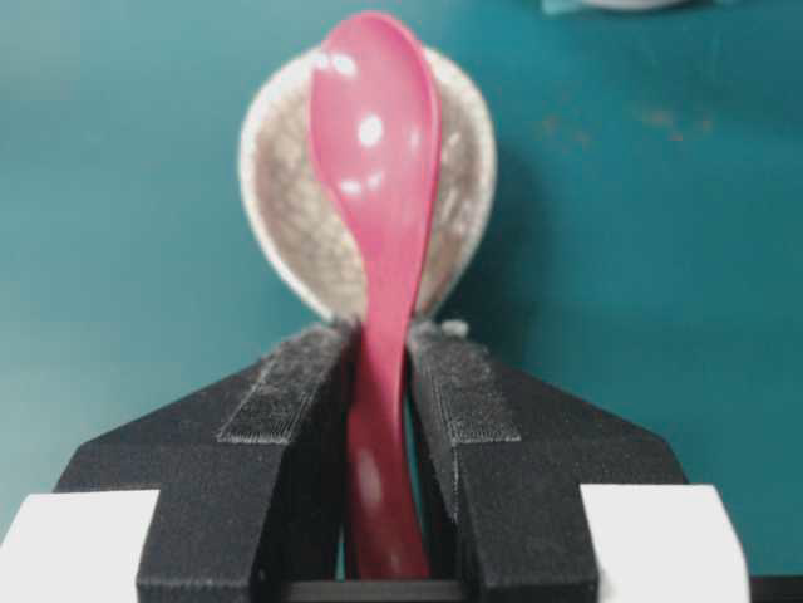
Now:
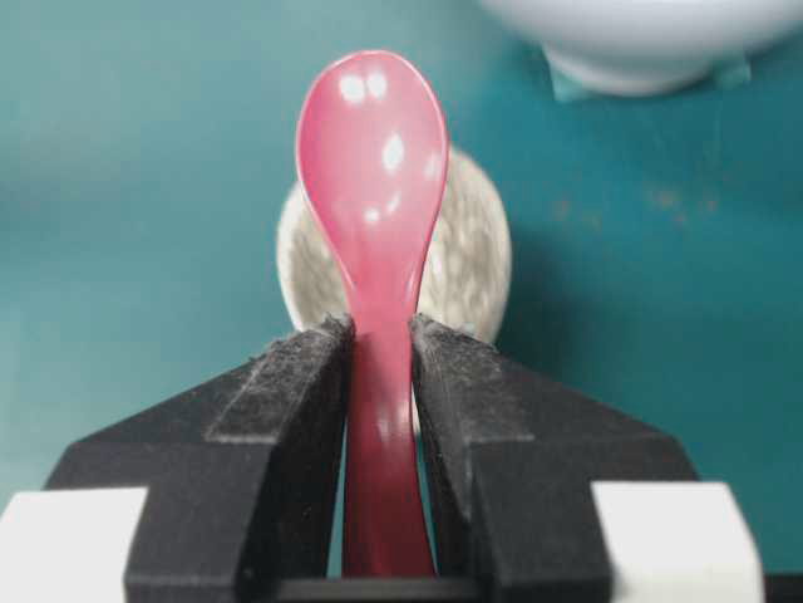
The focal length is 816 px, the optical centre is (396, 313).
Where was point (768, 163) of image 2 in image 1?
[769, 83]
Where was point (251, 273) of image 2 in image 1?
[214, 185]
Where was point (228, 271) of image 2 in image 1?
[190, 183]
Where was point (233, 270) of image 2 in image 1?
[195, 182]
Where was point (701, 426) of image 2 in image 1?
[692, 352]
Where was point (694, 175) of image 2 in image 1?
[690, 93]
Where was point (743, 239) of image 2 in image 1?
[740, 160]
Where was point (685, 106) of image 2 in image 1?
[683, 22]
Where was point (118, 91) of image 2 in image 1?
out of view
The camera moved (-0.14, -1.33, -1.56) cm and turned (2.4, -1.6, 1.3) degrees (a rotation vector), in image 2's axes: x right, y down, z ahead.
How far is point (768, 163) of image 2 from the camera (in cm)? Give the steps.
In image 1: (769, 83)
Lens distortion: small
Without the rotation = (769, 83) rotated by (-2.4, 1.6, -1.3) degrees = (788, 108)
Shift in y = 108 - 163 = -55 px
Pixels from centre = 108 - 313 = -205 px
Depth = (focal length * move down - pixels from centre * move ahead) / shift = (816 * (-1.33) - (-205) * (-1.56)) / (-55) = (-1085.28 - 319.8) / (-55) = -1405.08 / (-55) = 25.5 cm
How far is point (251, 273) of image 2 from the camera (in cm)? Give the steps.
In image 1: (214, 185)
Lens distortion: small
Without the rotation = (214, 185) rotated by (-2.4, 1.6, -1.3) degrees = (236, 224)
Shift in y = 224 - 273 = -49 px
Pixels from centre = 224 - 313 = -89 px
Depth = (focal length * move down - pixels from centre * move ahead) / shift = (816 * (-1.33) - (-89) * (-1.56)) / (-49) = (-1085.28 - 138.84) / (-49) = -1224.12 / (-49) = 25.0 cm
